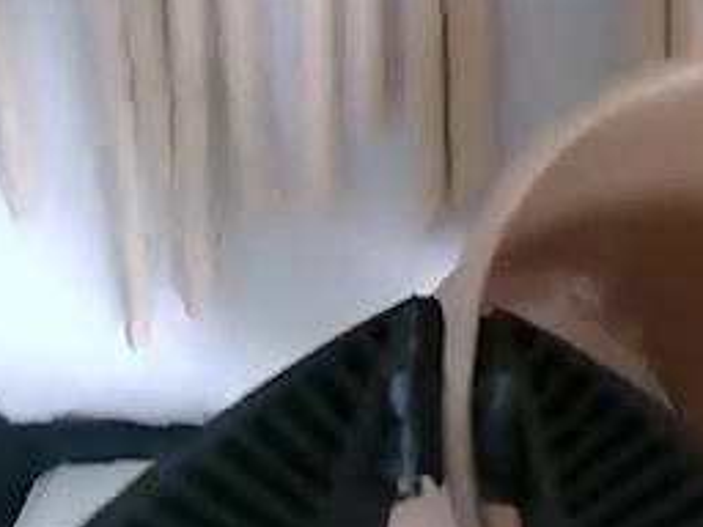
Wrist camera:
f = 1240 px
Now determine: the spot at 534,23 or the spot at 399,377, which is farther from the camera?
the spot at 534,23
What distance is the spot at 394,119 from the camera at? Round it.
approx. 0.19 m
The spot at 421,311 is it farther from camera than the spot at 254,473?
yes
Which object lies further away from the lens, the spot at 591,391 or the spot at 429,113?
the spot at 429,113
